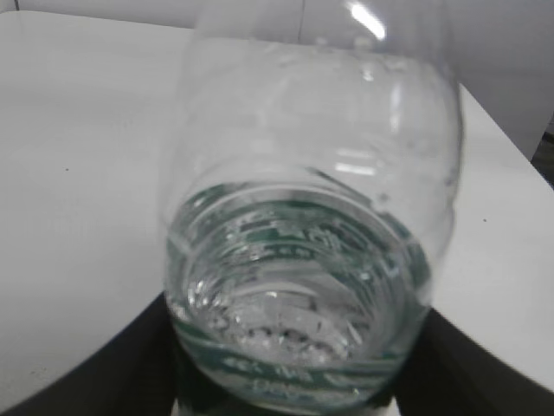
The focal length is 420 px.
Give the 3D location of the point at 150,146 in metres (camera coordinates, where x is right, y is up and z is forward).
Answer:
(-0.092, 0.035, 0.311)

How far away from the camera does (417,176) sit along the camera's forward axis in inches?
12.12

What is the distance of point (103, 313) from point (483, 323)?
17.3 centimetres

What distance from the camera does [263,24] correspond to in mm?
550

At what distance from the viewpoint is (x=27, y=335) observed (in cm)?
17.4

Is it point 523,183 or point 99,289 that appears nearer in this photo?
point 99,289

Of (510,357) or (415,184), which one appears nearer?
(510,357)

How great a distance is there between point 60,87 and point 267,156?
0.682ft

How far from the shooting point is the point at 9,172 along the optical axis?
0.879 feet

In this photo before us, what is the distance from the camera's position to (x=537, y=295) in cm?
21.9

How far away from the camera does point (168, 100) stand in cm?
38.0

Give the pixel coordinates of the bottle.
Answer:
(303, 234)

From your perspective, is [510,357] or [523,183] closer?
[510,357]

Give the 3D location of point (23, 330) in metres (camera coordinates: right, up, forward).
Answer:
(-0.104, -0.056, 0.176)

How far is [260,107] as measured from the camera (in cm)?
38.2

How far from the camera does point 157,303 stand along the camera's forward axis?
0.349ft

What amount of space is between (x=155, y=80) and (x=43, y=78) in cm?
9.8

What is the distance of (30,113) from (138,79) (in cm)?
11.0
